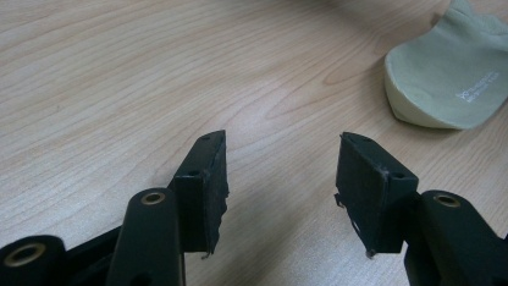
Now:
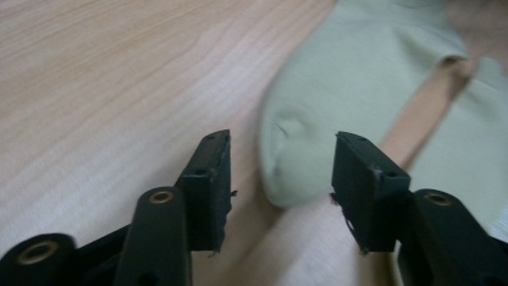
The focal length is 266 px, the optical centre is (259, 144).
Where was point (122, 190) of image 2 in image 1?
[200, 22]
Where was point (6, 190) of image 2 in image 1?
[128, 8]
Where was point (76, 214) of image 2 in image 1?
[169, 27]
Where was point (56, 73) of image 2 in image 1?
out of view
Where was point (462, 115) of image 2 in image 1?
[442, 34]
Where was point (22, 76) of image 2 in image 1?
out of view
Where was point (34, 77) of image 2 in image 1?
out of view
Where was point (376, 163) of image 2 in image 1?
on the gripper
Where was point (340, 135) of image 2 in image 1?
on the gripper
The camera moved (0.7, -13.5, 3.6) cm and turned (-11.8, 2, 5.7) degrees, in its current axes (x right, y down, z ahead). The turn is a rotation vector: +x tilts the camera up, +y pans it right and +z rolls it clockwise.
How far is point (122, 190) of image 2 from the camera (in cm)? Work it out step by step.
Same point in image 1: (200, 22)
Lens distortion: small
Corrected for the turn = (200, 22) rotated by (11.8, -2, -5.7) degrees = (165, -46)
Parallax in y = -46 - 190 = -236 px
Pixels from centre = -46 - 144 = -190 px
Depth = (focal length × move down - pixels from centre × move ahead) / parallax = (266 × (-13.5) - (-190) × 3.6) / (-236) = (-3591 - (-684)) / (-236) = -2907 / (-236) = 12.3 cm
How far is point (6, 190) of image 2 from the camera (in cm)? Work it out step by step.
Same point in image 1: (128, 8)
Lens distortion: small
Corrected for the turn = (128, 8) rotated by (11.8, -2, -5.7) degrees = (79, -57)
Parallax in y = -57 - 190 = -247 px
Pixels from centre = -57 - 144 = -201 px
Depth = (focal length × move down - pixels from centre × move ahead) / parallax = (266 × (-13.5) - (-201) × 3.6) / (-247) = (-3591 - (-723.6)) / (-247) = -2867.4 / (-247) = 11.6 cm
